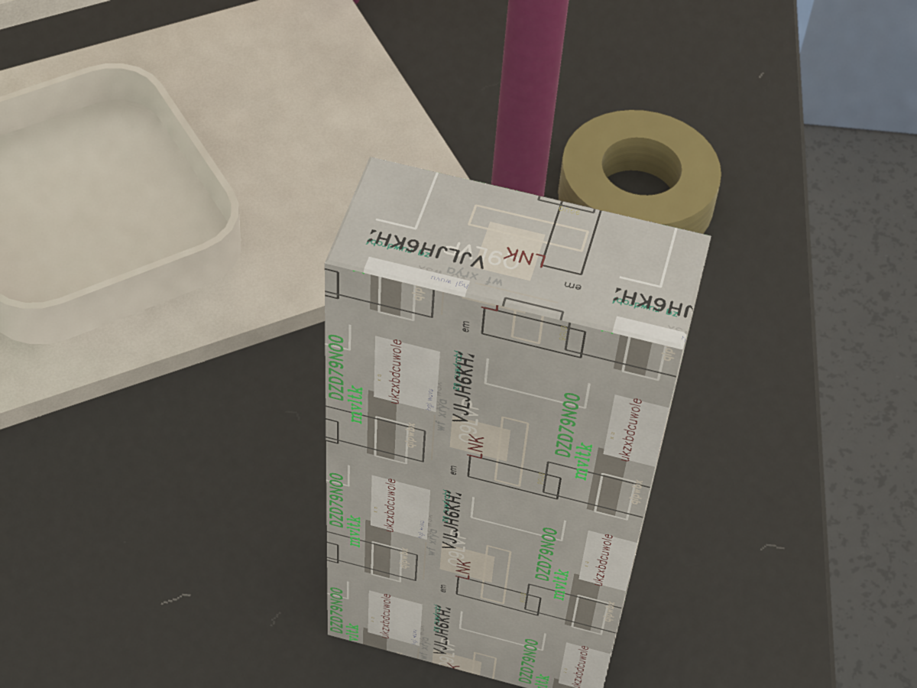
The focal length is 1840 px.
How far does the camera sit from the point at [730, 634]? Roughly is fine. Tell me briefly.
Its depth is about 62 cm.
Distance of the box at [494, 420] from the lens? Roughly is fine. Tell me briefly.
50 cm or so.
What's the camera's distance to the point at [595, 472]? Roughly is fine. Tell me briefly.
It's about 50 cm away.
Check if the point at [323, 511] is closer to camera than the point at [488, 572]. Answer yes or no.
No.
